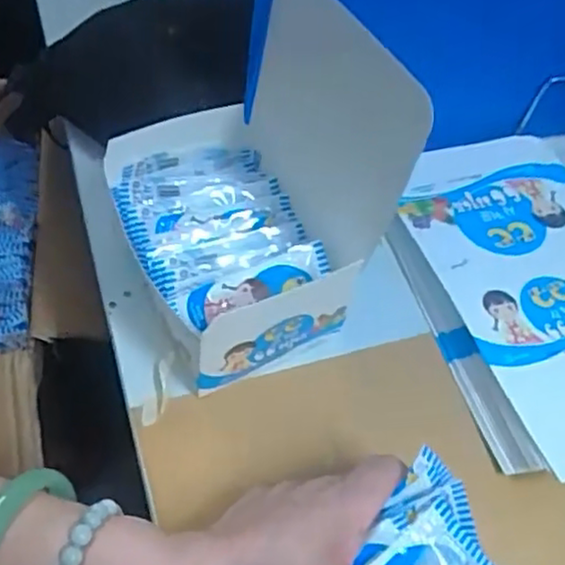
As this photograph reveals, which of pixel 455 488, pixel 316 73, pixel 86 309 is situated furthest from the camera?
pixel 86 309

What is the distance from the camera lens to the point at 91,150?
514mm

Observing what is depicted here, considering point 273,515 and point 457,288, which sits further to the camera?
point 457,288

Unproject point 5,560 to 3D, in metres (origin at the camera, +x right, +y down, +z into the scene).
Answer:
(-0.124, 0.125, 0.304)

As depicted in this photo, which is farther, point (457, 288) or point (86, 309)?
point (86, 309)

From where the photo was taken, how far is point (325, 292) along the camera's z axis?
38.5 centimetres

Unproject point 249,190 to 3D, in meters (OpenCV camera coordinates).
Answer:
(-0.022, -0.062, 0.453)

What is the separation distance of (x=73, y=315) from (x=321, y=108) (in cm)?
38.7

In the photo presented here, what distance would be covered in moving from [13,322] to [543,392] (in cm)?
38.3

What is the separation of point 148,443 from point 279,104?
22.7 cm

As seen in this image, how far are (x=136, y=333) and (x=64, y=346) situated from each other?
0.484 ft

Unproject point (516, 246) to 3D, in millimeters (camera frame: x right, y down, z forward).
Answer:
(167, -26, 488)

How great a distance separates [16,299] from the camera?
54.0 centimetres

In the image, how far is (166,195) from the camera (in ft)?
1.48

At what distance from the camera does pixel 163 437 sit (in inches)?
15.92

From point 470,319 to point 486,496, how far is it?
0.360ft

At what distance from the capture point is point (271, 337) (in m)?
0.40

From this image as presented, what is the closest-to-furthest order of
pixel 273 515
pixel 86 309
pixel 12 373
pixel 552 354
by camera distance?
pixel 273 515 → pixel 552 354 → pixel 12 373 → pixel 86 309

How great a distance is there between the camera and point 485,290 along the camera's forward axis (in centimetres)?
45.9

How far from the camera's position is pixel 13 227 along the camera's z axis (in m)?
0.58

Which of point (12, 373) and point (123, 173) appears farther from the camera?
point (12, 373)

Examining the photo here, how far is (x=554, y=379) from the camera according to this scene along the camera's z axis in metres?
0.42

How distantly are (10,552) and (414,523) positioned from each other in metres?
0.19
